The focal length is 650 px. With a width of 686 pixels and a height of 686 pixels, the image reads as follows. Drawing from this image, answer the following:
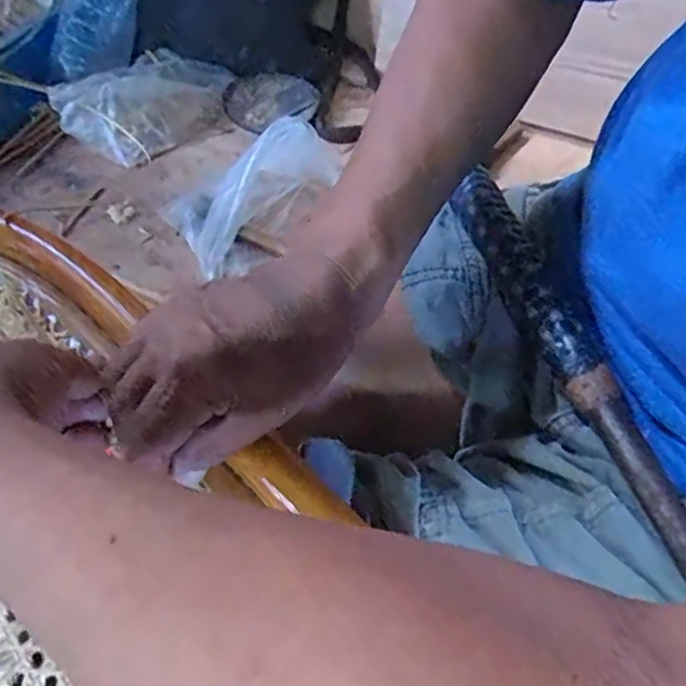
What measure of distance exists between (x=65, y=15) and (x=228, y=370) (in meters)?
0.581

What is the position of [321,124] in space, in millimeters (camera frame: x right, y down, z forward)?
(-23, -231, 676)

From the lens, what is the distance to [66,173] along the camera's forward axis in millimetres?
654

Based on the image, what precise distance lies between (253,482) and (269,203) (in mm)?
356

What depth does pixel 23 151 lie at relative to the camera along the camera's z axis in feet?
2.222

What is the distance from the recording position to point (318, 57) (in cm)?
74.8

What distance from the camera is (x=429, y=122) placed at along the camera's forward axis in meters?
0.297

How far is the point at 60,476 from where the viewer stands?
16.9 cm

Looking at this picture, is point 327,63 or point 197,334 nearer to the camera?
point 197,334

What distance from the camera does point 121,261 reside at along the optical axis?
0.574 m

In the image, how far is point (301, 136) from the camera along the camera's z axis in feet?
1.951

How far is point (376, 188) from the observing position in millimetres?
294

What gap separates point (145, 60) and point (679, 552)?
0.686 m

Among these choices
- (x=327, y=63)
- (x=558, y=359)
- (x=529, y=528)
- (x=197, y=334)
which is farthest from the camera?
(x=327, y=63)

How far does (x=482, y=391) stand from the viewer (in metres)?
0.359

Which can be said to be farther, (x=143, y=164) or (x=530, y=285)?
(x=143, y=164)

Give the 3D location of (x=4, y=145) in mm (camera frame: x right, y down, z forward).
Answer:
(-359, -210, 675)

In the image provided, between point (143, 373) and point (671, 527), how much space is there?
221 mm

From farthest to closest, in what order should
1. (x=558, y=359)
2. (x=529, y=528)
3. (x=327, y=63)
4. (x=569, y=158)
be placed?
(x=327, y=63)
(x=569, y=158)
(x=558, y=359)
(x=529, y=528)

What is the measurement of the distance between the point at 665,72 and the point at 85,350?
310 millimetres

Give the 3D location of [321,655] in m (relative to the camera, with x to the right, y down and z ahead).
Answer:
(-0.004, 0.053, 0.113)

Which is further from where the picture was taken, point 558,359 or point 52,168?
point 52,168

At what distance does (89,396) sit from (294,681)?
0.778ft
